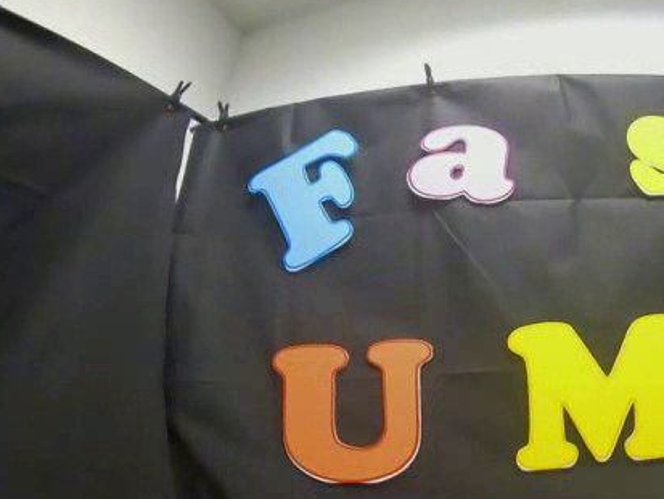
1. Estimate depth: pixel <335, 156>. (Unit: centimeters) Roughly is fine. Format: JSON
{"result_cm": 117}
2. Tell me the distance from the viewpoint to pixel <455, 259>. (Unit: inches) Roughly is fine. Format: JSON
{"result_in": 38}
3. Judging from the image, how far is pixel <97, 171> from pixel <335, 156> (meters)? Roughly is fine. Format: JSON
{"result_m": 0.54}
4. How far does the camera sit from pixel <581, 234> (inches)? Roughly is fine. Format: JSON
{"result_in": 36}
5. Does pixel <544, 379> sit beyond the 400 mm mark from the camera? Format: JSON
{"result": true}
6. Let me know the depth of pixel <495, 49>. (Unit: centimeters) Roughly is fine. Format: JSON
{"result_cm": 155}
